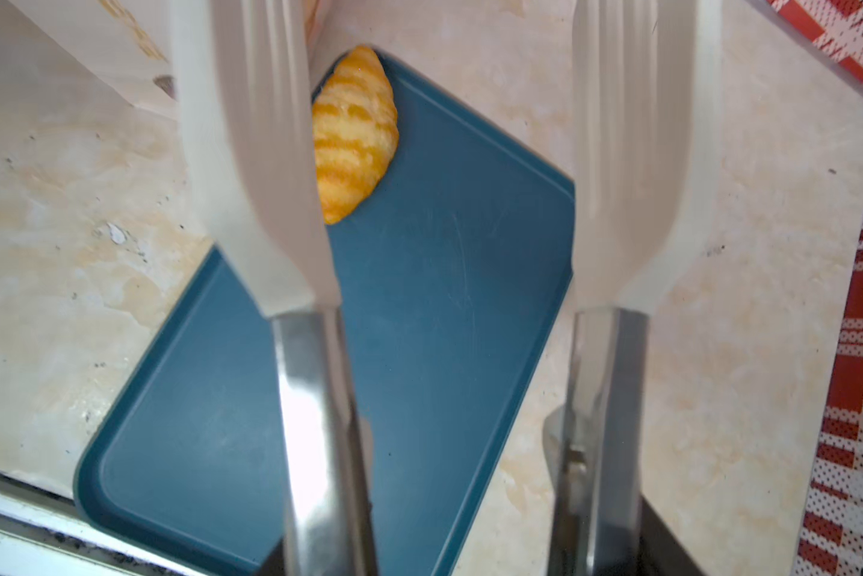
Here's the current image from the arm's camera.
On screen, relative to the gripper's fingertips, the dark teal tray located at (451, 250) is higher.
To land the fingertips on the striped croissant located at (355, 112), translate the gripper 8.0 cm to the left, 3.3 cm up and 24.7 cm forward.
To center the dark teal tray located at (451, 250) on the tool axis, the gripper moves 1.2 cm to the left and 7.7 cm down.
